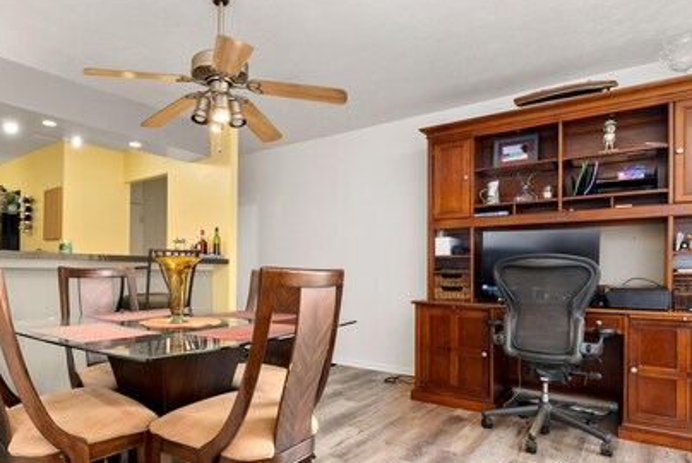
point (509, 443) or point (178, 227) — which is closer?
point (509, 443)

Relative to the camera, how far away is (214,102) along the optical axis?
222cm

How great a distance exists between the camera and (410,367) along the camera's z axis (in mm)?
4455

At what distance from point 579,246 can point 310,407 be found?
2704 mm

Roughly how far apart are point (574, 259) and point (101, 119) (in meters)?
3.59

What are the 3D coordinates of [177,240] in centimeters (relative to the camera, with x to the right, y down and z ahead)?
(-185, 11, 475)

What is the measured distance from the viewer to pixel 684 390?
9.46 ft

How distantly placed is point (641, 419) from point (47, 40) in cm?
436

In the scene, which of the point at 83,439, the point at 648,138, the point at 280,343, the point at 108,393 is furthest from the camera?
the point at 648,138

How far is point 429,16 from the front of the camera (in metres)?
2.87

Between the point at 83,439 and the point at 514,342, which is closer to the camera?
the point at 83,439

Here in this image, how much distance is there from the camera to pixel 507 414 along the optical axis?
2.98 m

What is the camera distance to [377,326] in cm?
471

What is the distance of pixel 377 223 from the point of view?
481 cm

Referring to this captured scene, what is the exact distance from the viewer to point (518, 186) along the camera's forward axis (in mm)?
3967

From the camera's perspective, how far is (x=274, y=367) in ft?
7.28

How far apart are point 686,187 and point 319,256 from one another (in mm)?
3166

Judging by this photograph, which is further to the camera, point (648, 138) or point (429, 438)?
point (648, 138)

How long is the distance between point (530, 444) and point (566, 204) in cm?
184

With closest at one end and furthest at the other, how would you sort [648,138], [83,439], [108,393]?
[83,439] → [108,393] → [648,138]

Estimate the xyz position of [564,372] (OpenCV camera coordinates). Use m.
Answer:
(1.29, 0.87, 2.93)

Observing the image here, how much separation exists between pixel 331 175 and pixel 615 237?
2.69m

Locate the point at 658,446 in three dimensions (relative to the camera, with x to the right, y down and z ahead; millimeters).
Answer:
(1773, 1259, 2851)
